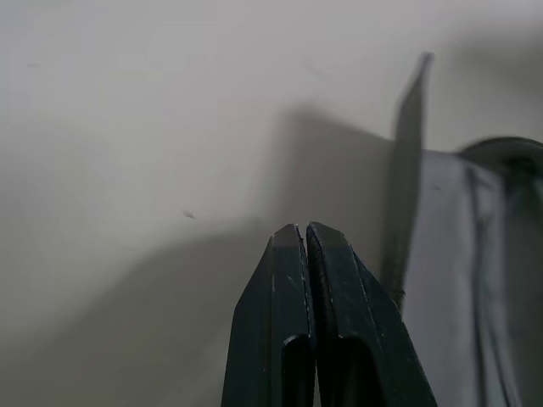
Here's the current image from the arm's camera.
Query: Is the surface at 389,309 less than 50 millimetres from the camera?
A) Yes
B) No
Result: B)
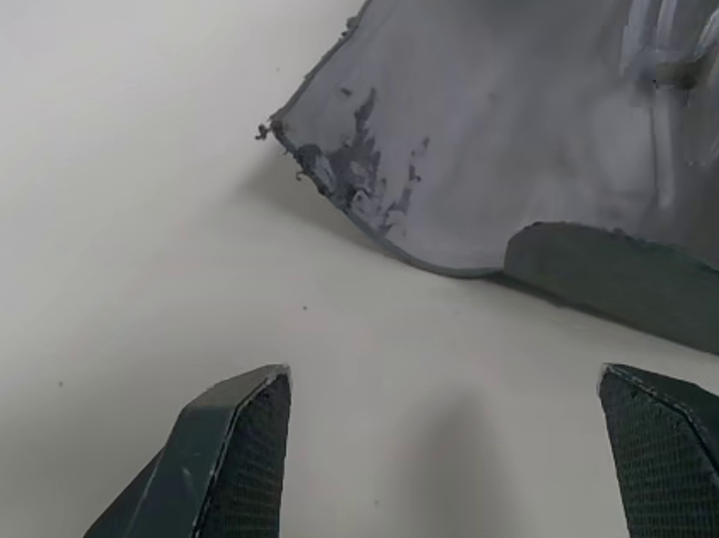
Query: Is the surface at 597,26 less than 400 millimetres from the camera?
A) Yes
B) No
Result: A)
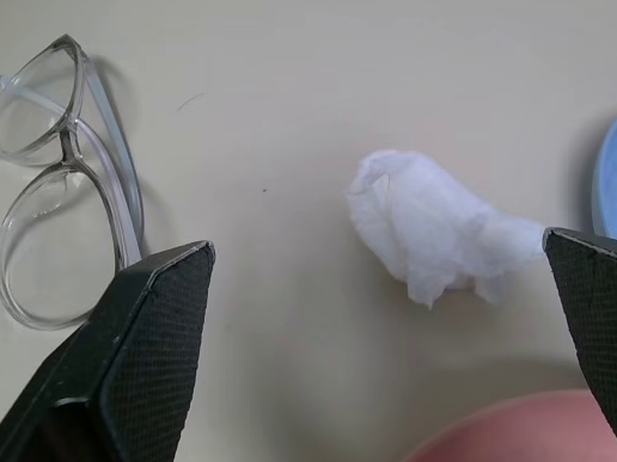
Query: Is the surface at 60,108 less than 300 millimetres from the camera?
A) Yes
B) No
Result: A)
